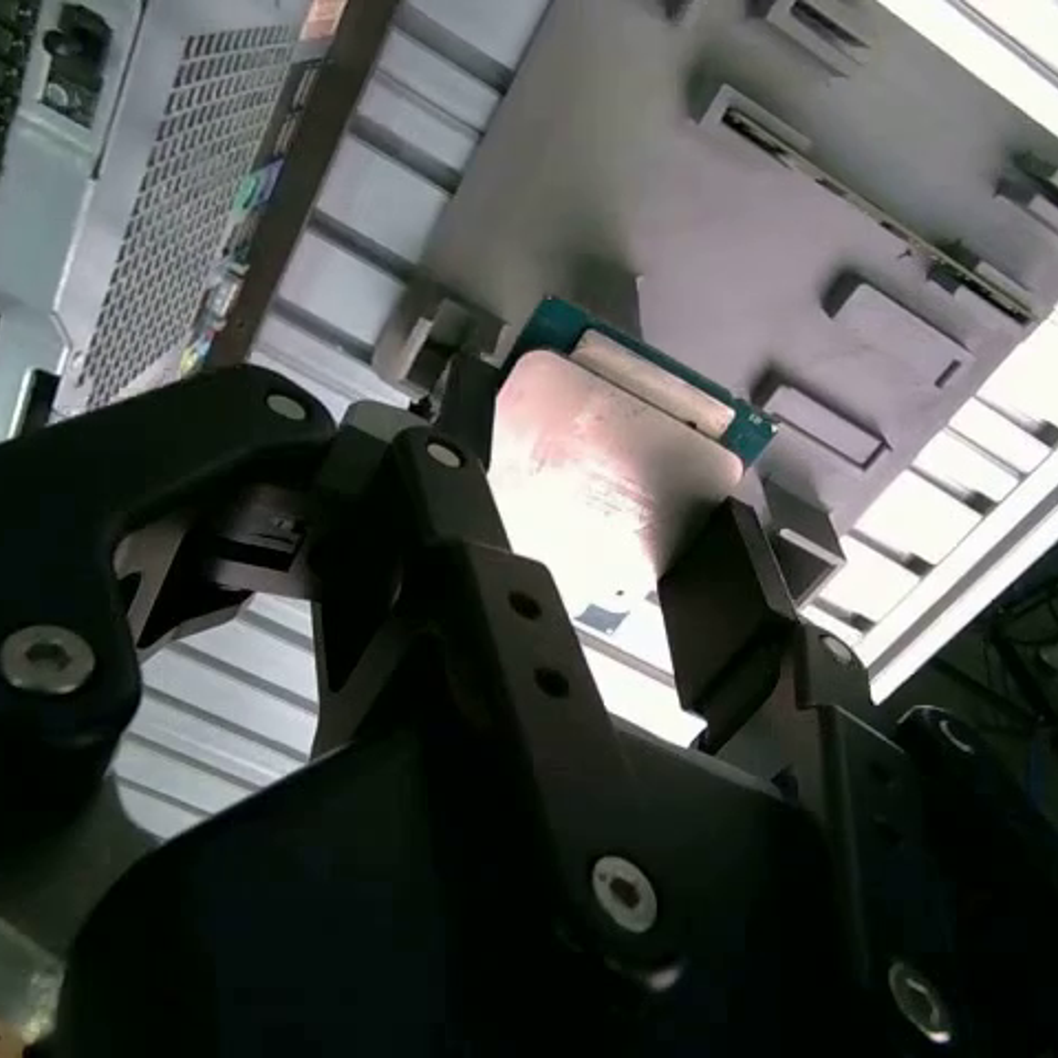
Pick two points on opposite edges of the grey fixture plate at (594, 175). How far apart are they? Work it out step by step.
Real size ≈ 21.4 cm
Edges: (524, 64), (1002, 356)
Apparent size = √((1002 − 524)² + (356 − 64)²) = 560 px
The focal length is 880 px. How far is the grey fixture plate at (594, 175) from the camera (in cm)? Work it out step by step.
Depth = focal length × real size ÷ apparent size = 880 × 21.4 ÷ 560 = 33.6 cm
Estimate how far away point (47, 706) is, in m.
0.062
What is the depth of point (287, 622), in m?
0.442
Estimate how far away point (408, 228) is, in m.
0.337
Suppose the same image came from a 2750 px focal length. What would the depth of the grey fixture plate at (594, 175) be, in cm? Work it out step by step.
Depth = focal length × real size ÷ apparent size = 2750 × 21.4 ÷ 560 = 105.1 cm
